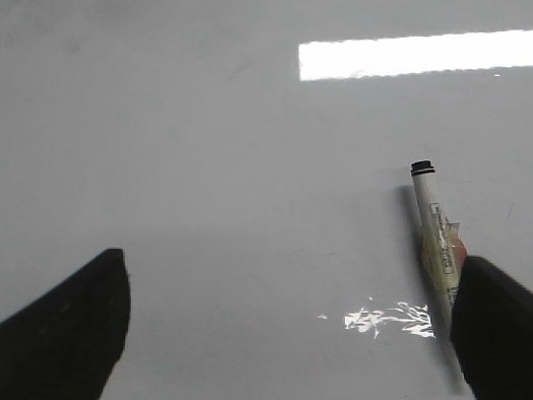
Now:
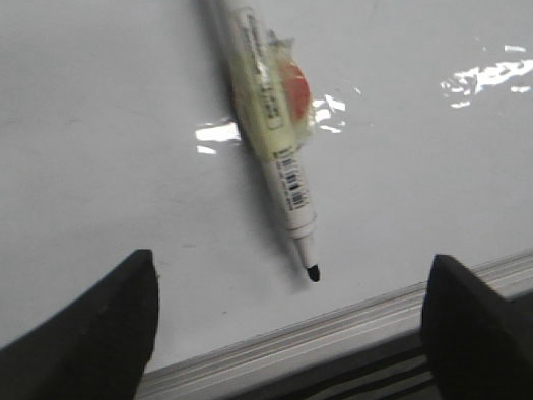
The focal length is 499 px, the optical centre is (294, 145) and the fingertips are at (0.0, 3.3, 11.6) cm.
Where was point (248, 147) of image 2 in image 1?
[428, 286]
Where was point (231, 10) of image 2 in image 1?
[427, 203]
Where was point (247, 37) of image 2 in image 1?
[435, 218]
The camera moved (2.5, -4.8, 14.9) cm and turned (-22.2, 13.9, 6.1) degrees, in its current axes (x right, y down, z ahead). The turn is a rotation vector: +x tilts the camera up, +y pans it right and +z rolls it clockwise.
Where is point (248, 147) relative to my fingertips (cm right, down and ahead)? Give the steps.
In image 1: (428, 286)
Lens distortion: small
Without the rotation = (428, 286) rotated by (22.2, -13.9, -6.1) degrees = (304, 79)
Parallax in y = 79 - 147 = -68 px
Pixels from centre = 79 - 145 = -66 px
Depth = (focal length * move down - pixels from centre * move ahead) / parallax = (499 * (-4.8) - (-66) * 14.9) / (-68) = (-2395.2 - (-983.4)) / (-68) = -1411.8 / (-68) = 20.8 cm
Right of the camera = (x - centre x) * depth / focal length = (248 - 294) * 20.8 / 499 = -1.9 cm
Down from the camera = (y - centre y) * depth / focal length = (147 - 145) * 20.8 / 499 = 0.1 cm
From the fingertips = (right, down, depth) - fingertips = (-1.9, 0.1, 20.8) - (0.0, 3.3, 11.6) = (-1.9, -3.2, 9.2) cm
If I closed now, would that point be between the fingertips? no
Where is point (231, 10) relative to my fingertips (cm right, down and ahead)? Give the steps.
In image 1: (427, 203)
Lens distortion: small
Without the rotation = (427, 203) rotated by (22.2, -13.9, -6.1) degrees = (299, -1)
Parallax in x = 299 - 231 = 68 px
Pixels from centre = 299 - 294 = 5 px
Depth = (focal length * move right - pixels from centre * move ahead) / parallax = (499 * 2.5 - 5 * 14.9) / 68 = (1247.5 - 74.5) / 68 = 1173 / 68 = 17.2 cm
Right of the camera = (x - centre x) * depth / focal length = (231 - 294) * 17.2 / 499 = -2.2 cm
Down from the camera = (y - centre y) * depth / focal length = (10 - 145) * 17.2 / 499 = -4.7 cm
From the fingertips = (right, down, depth) - fingertips = (-2.2, -4.7, 17.2) - (0.0, 3.3, 11.6) = (-2.2, -8.0, 5.6) cm
If I closed now, would that point be between the fingertips? no
